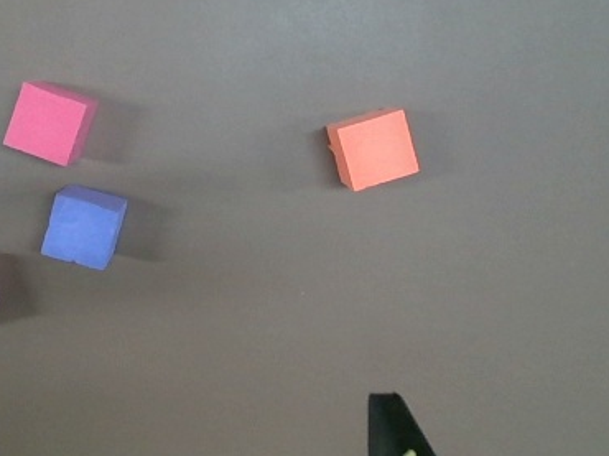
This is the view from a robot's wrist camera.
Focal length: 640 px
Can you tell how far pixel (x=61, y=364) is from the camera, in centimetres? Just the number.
64.9
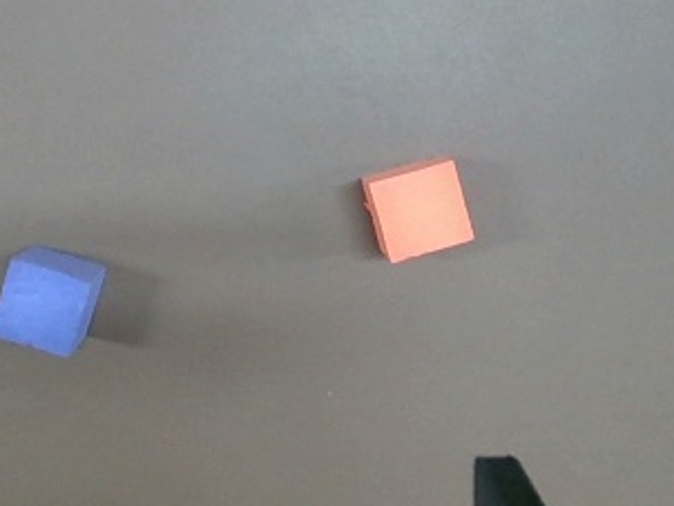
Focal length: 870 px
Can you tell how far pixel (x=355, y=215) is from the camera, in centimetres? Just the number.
66.8
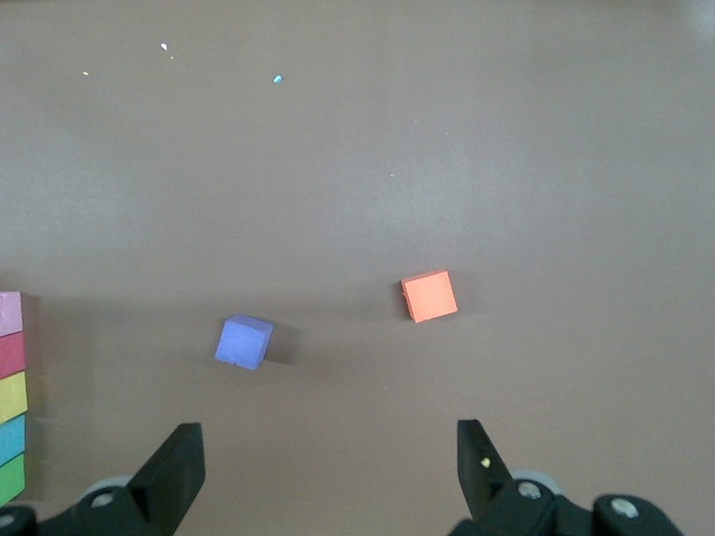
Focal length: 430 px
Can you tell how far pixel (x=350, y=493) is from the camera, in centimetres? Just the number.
68.9
